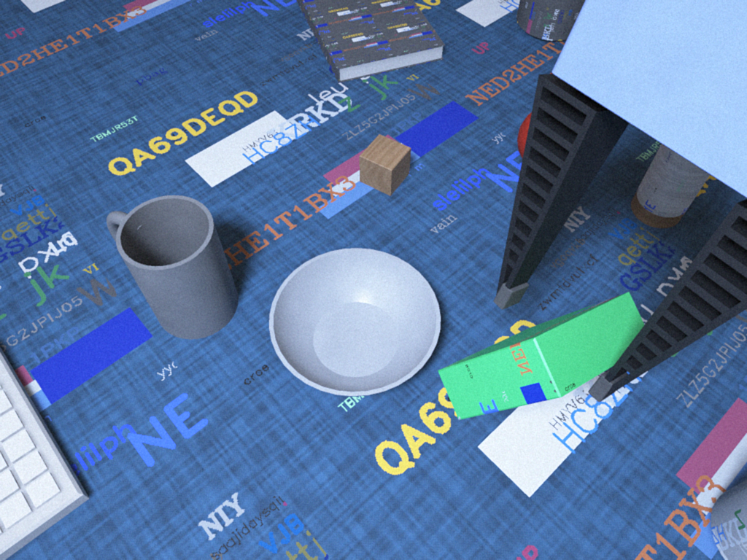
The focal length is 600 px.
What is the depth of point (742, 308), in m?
0.231
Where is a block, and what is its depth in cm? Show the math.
Position in the image: (384, 164)
Edge pixels: (373, 187), (395, 141)
Apparent size = √((395 - 373)² + (187 - 141)²) = 51 px
True size ≈ 4.6 cm
Depth = focal length · true size / apparent size = 600 · 4.6 / 51 = 54.1 cm
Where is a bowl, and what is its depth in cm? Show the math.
Position in the image: (354, 321)
Edge pixels: (269, 322), (440, 322)
Apparent size = 440 - 269 = 171 px
True size ≈ 12.3 cm
Depth = focal length · true size / apparent size = 600 · 12.3 / 171 = 43.2 cm
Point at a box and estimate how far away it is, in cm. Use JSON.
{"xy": [543, 359], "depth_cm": 27.7}
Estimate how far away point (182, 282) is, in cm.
40.7
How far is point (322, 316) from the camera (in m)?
0.475
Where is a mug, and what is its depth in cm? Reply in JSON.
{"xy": [184, 285], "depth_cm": 41.0}
